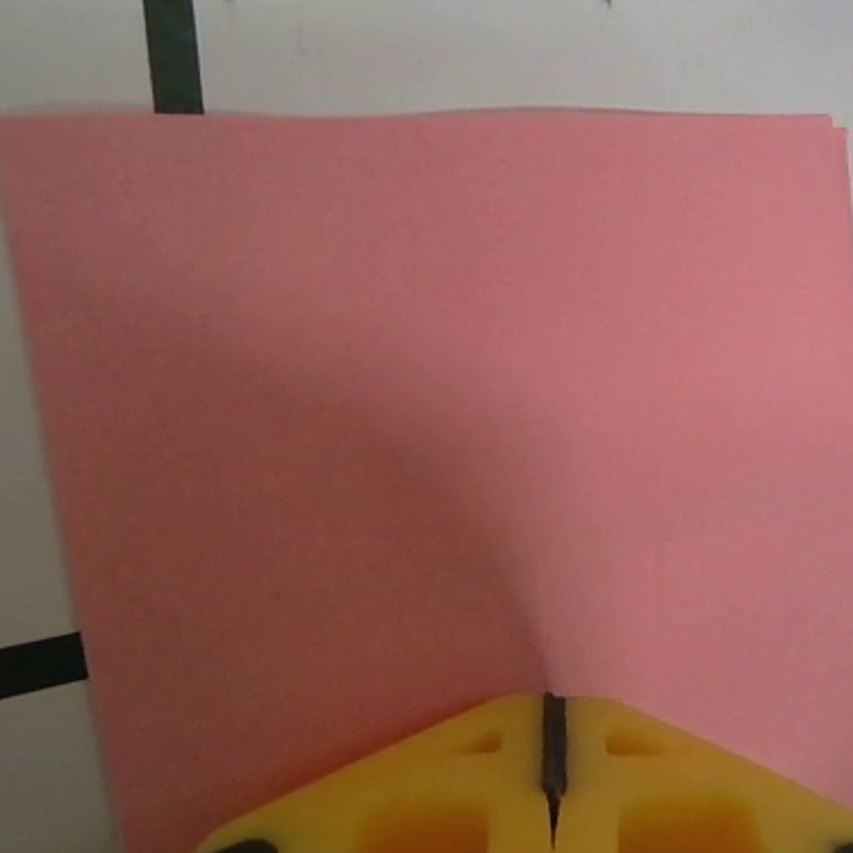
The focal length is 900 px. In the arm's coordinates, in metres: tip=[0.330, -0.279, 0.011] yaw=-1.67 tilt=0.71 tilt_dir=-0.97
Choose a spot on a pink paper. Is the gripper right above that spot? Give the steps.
Pink paper: pixel (442, 410)
Spot straight below the gripper: (540, 733)
Gap right in the picture ≈ -0.011 m
Gap up in the picture ≈ 0.034 m
Picture right, in the arm's axes = (cos(yaw), sin(yaw)) = (cos(-1.67), sin(-1.67)) = (-0.099, -0.995)
Picture up, in the arm's axes = (-sin(yaw), cos(yaw)) = (0.995, -0.099)
Move = gap right × picture right + gap up × picture up = -0.011 × (-0.099, -0.995) + 0.034 × (0.995, -0.099) = (0.035, 0.008) m
Target = tip + move = (0.330, -0.279) + (0.035, 0.008) = (0.365, -0.271) m
Distance to move = √(0.035² + 0.008²) = 0.036 m
Lined up (within 0.02 m)? 0.036 ≥ 0.02, so no
